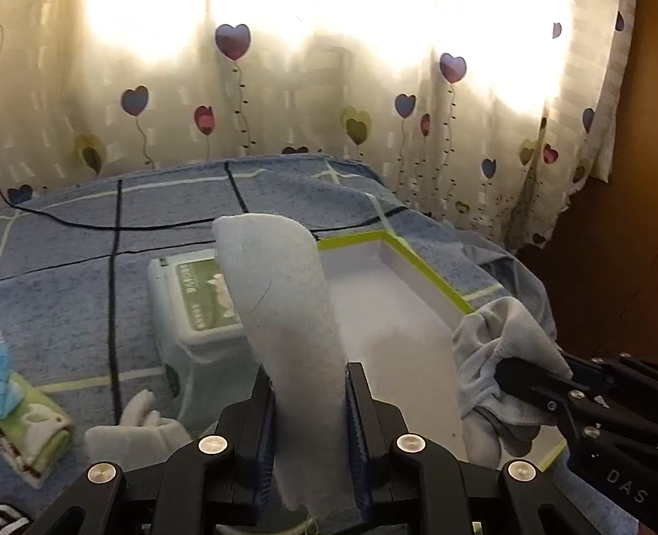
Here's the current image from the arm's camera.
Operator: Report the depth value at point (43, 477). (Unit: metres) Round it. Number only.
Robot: 0.15
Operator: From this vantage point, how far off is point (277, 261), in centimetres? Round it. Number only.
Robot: 11
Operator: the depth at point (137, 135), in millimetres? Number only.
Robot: 480
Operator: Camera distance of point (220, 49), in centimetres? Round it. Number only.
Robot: 50
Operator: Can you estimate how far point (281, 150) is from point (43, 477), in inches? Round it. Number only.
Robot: 23
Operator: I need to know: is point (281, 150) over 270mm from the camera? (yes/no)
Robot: yes
